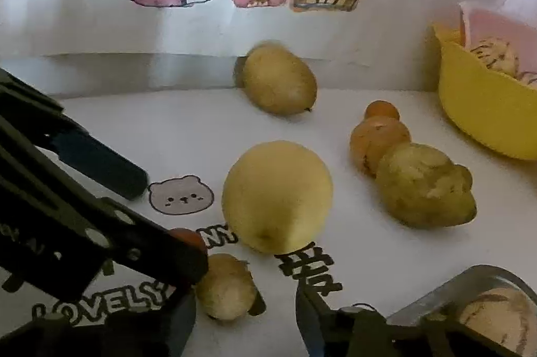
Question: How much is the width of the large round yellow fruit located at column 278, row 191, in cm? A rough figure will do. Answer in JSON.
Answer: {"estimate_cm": 5}

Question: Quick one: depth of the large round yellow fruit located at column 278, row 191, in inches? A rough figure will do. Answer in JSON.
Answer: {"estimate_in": 7}

